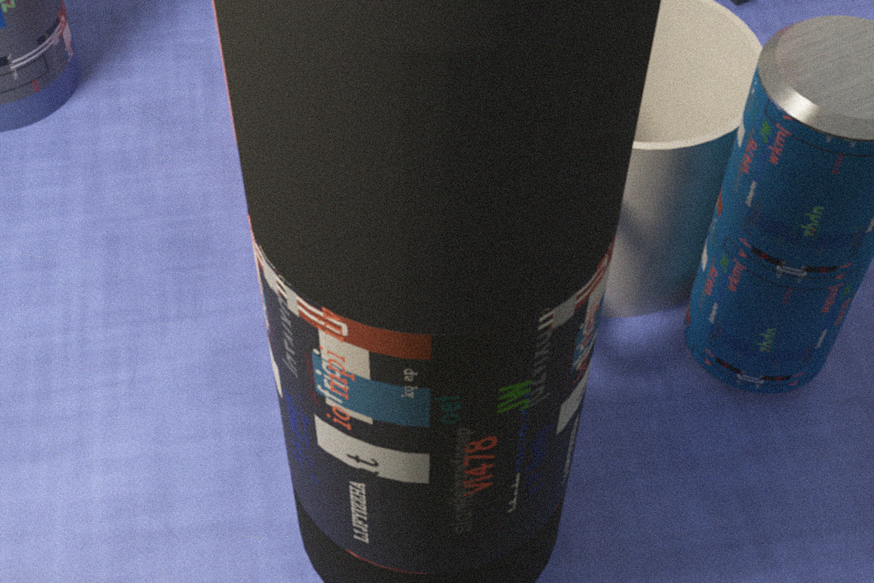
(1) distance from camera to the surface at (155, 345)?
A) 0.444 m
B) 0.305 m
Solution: A
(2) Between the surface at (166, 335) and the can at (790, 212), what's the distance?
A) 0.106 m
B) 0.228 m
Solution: B
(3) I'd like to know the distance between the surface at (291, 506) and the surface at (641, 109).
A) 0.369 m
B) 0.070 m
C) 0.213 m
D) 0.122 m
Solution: C
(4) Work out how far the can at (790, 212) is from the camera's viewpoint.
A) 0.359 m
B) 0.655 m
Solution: A
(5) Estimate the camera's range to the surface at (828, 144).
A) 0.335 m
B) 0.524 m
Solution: A
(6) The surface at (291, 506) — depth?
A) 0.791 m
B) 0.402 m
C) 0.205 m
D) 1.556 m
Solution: B
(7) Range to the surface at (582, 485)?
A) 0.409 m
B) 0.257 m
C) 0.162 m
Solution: A
